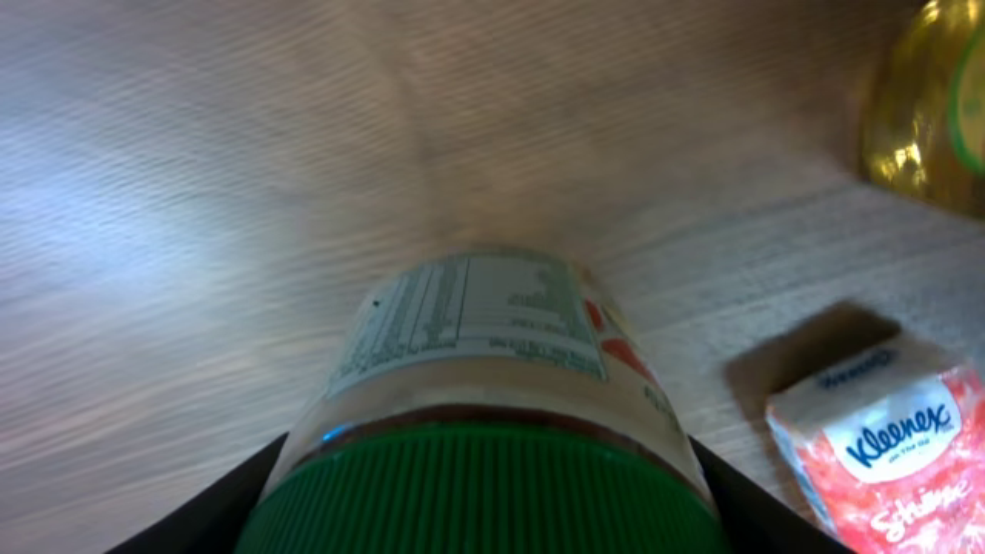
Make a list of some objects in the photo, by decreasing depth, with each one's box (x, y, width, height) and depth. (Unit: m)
- Kleenex tissue pack: [766, 334, 219, 218]; 0.146 m
- yellow glass bottle: [862, 0, 123, 219]; 0.128 m

